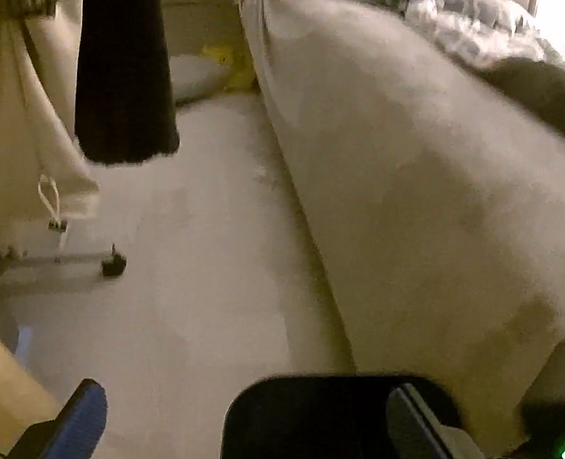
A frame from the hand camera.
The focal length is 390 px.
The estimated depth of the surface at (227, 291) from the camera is 71.0cm.
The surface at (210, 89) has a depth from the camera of 131.0cm.
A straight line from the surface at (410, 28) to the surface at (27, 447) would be 98.6cm long.
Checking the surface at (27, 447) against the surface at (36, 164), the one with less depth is the surface at (27, 447).
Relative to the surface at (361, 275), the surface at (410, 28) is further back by 27.1cm.
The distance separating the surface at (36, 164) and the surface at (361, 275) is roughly 43.3cm.
